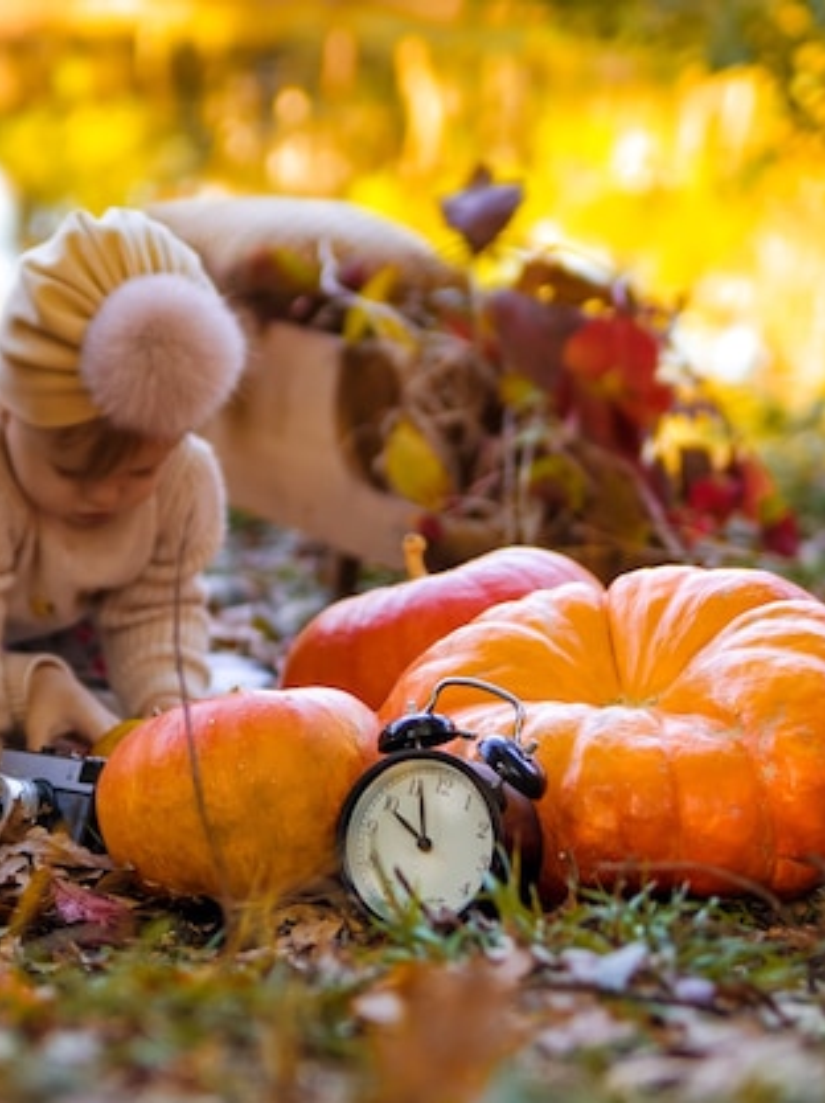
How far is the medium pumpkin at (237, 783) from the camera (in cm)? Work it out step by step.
Edge pixels: (105, 759), (376, 759)
True size ≈ 34.2 cm
Size in pixels = 376 − 105 = 271 px
Focal length ≈ 1920 px
Depth = focal length × true size / size in pixels = 1920 × 34.2 / 271 = 242.3 cm
